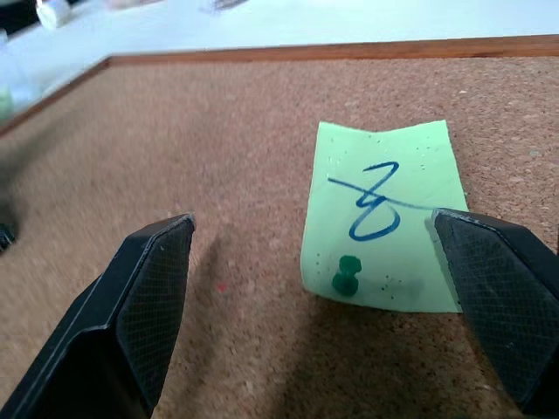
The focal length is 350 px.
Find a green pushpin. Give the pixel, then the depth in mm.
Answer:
[347,275], 113 mm

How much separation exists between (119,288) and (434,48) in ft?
0.717

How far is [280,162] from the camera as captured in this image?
0.546 ft

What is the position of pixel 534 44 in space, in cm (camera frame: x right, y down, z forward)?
(13.7, -8.7, 18.1)

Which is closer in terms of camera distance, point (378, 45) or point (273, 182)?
point (273, 182)

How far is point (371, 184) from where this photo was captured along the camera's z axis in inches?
5.47

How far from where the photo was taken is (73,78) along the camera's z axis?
0.329 metres

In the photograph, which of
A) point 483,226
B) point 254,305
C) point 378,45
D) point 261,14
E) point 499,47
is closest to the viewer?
point 483,226

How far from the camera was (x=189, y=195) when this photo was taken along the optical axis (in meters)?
0.167

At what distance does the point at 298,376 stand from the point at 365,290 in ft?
0.108

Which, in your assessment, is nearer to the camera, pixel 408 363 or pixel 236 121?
pixel 408 363

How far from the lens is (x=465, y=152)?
140 millimetres

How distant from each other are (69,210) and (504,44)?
25.2cm

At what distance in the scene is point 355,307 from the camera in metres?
0.106

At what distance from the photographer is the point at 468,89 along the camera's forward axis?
17.1 centimetres

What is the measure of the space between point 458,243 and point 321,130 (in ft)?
0.331

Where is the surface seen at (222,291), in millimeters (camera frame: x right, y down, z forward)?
(-19, 29, 122)

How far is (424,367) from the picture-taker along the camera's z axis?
0.296ft
